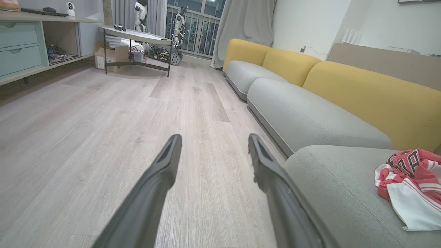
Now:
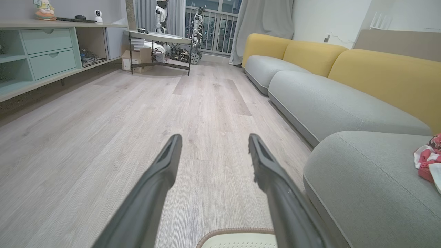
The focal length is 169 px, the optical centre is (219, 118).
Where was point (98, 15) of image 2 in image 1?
[70, 8]
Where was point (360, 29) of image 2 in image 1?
[333, 42]
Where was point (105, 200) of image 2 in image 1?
[68, 218]
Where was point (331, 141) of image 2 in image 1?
[302, 155]
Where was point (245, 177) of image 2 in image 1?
[220, 188]
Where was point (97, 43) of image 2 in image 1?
[67, 39]
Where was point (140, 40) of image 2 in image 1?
[117, 37]
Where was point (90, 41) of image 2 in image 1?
[60, 36]
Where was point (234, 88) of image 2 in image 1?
[214, 93]
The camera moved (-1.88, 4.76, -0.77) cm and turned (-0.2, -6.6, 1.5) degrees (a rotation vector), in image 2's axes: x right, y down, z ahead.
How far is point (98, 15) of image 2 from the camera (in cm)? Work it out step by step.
In image 1: (70, 8)
Lens distortion: too large to triangulate
Depth by eye ≈ 182.9 cm
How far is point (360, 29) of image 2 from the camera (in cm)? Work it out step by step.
In image 1: (333, 42)
Lens distortion: too large to triangulate
Depth by eye ≈ 174.9 cm
